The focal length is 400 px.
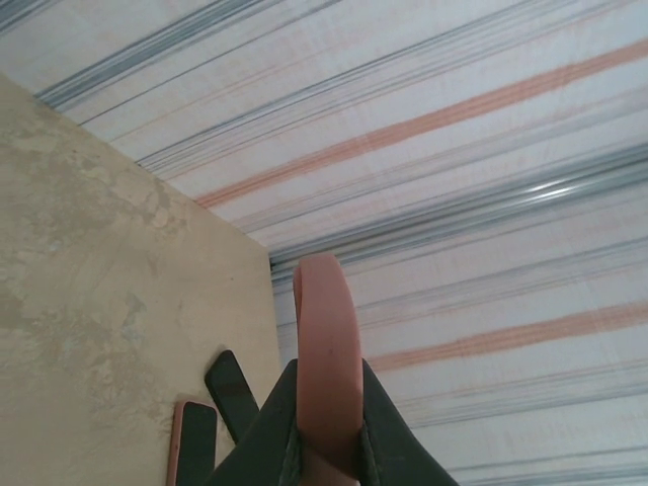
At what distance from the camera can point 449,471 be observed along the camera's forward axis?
2.204 feet

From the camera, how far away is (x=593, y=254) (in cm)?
70.4

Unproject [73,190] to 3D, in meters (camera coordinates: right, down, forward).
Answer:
(-0.264, -0.053, 0.419)

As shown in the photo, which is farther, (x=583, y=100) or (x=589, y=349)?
(x=589, y=349)

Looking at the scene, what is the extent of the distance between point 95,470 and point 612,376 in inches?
29.10

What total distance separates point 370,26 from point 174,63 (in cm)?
20.3

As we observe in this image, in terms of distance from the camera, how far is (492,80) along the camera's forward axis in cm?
49.1

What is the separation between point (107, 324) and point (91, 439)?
11.0 cm

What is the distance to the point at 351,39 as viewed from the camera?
40.9 centimetres

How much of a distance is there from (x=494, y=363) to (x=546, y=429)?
0.407 ft

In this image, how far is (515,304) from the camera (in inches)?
28.39

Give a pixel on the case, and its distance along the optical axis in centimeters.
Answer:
(326, 343), 7.6 centimeters

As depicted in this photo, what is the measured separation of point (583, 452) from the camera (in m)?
0.619

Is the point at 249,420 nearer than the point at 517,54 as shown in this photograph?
No

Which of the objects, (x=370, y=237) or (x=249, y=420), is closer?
(x=249, y=420)

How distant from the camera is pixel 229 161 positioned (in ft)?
1.847

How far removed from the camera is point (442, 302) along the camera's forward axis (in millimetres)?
766

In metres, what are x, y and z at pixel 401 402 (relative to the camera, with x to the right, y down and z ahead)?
(0.152, 0.302, 0.733)
